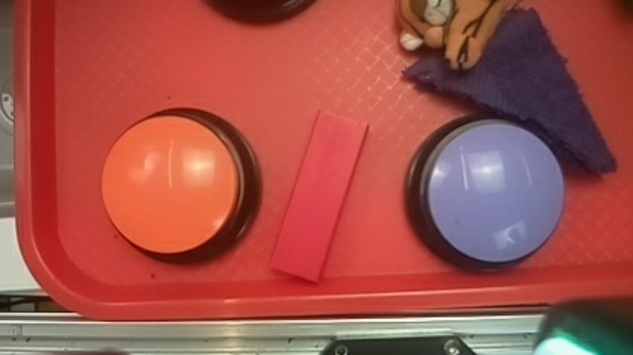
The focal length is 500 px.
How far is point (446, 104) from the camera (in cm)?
29.2
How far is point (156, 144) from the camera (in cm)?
26.2
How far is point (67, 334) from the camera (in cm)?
29.0
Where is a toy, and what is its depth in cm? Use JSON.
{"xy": [450, 11], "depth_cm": 26.2}
